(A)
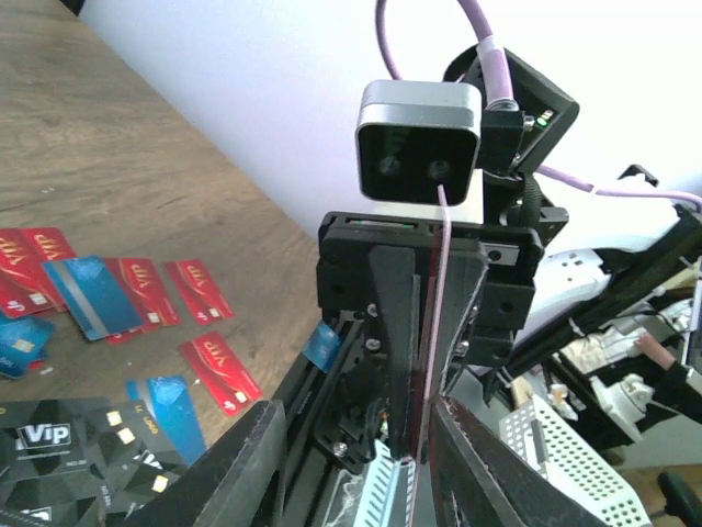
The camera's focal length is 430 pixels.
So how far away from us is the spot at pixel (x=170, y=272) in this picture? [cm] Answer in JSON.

{"result_cm": 47.0}

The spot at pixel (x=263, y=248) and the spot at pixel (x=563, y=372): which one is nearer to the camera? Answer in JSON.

{"result": "spot at pixel (x=263, y=248)"}

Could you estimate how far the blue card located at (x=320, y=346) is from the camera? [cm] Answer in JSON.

{"result_cm": 59.5}

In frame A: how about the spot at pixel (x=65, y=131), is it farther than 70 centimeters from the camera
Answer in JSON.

{"result": false}

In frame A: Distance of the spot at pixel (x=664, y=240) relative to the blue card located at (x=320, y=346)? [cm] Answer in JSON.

{"result_cm": 42.0}

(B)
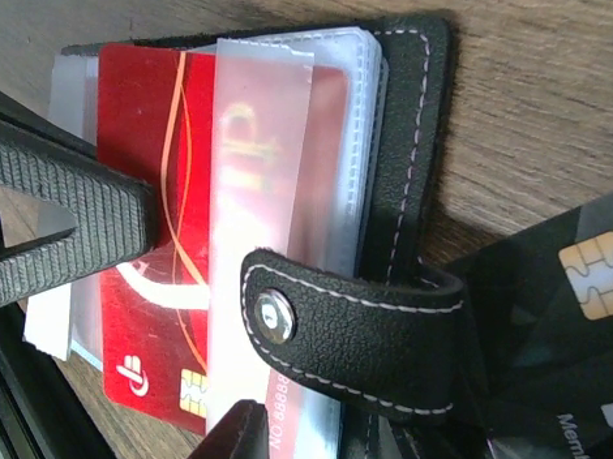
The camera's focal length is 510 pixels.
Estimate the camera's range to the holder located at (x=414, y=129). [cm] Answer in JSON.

{"result_cm": 8.6}

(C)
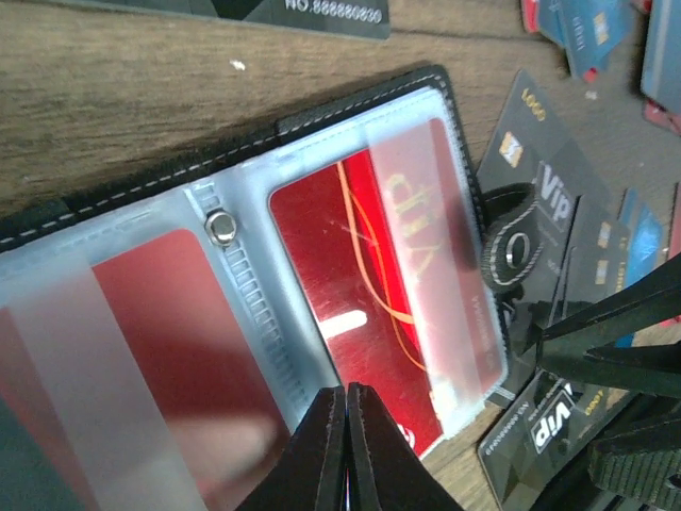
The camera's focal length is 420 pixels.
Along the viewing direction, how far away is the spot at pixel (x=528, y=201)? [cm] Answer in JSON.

{"result_cm": 11.7}

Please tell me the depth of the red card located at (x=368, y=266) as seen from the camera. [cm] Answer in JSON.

{"result_cm": 9.9}

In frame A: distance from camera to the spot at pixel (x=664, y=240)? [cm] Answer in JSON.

{"result_cm": 43.6}

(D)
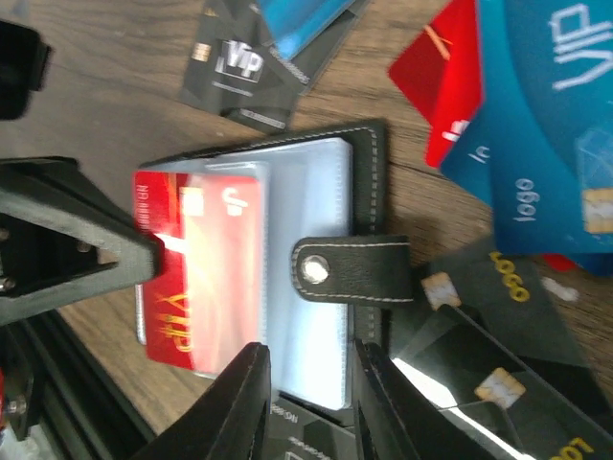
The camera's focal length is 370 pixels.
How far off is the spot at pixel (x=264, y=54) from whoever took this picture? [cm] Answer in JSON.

{"result_cm": 16.5}

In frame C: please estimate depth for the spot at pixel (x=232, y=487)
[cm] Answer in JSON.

{"result_cm": 7.9}

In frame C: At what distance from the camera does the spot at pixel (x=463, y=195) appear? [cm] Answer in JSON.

{"result_cm": 11.4}

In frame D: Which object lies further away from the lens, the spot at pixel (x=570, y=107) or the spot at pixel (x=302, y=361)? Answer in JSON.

{"result": "spot at pixel (x=302, y=361)"}

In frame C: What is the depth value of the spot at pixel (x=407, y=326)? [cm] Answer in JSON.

{"result_cm": 10.8}

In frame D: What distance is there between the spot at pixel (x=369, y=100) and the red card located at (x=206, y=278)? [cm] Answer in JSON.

{"result_cm": 9.1}

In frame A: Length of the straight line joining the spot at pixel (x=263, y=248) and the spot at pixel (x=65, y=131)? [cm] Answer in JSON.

{"result_cm": 27.9}

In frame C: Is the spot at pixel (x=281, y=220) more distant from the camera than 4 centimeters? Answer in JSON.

{"result": true}

